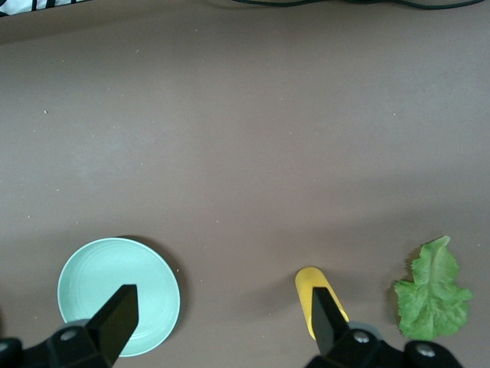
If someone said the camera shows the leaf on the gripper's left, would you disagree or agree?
disagree
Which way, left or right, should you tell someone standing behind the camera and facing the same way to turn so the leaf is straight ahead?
right
